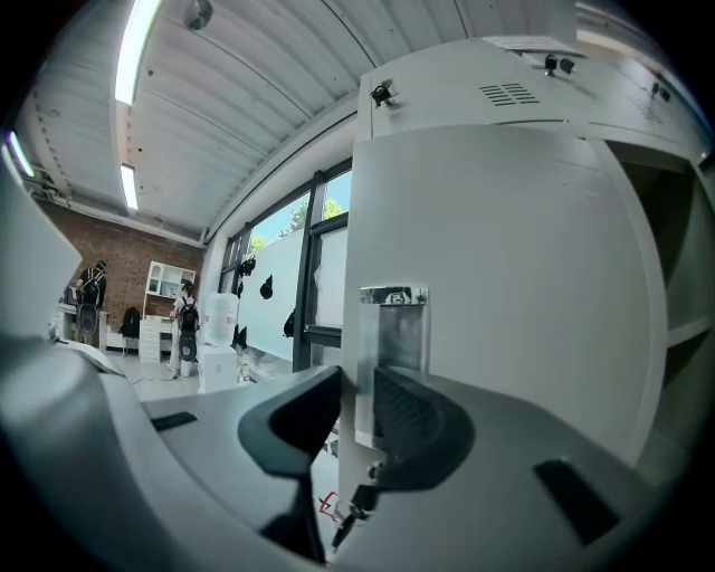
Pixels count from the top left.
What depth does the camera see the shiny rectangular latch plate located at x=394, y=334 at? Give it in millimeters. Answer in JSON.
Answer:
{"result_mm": 105}
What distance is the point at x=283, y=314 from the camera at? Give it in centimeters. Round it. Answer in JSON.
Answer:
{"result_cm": 148}
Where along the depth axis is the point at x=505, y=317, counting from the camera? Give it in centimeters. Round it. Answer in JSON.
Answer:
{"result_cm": 9}
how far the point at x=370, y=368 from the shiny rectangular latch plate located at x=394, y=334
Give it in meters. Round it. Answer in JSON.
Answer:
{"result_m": 0.03}
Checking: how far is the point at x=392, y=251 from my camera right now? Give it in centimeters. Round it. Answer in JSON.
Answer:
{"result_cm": 12}
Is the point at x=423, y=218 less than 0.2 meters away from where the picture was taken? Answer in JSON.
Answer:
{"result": true}
